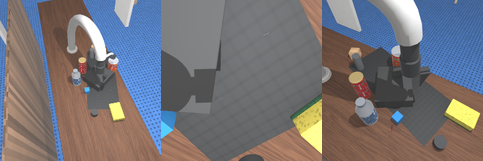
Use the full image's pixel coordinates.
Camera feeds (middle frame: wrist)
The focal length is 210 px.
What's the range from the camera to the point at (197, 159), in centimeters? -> It's roughly 32.1 cm from the lens.
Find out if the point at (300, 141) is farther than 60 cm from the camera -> No.
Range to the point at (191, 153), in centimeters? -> 31.3 cm from the camera.
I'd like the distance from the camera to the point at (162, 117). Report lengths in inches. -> Its depth is about 9.5 in.
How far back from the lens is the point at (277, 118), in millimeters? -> Roughly 302 mm.
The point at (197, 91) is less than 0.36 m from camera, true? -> Yes.
